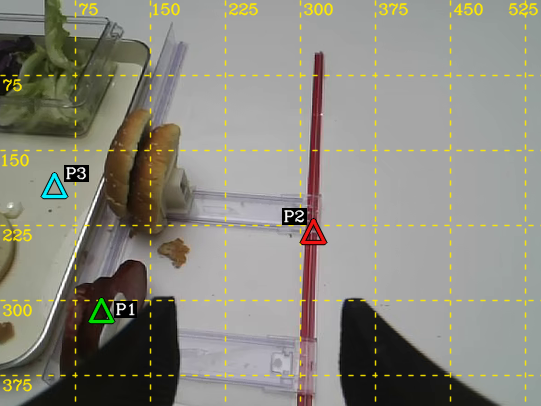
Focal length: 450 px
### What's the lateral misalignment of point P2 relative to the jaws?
4.6 cm to the right

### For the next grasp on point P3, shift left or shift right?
left

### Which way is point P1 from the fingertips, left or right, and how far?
9.7 cm to the left

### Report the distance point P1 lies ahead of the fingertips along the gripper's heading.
approx. 13.7 cm

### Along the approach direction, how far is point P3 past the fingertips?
approx. 28.8 cm

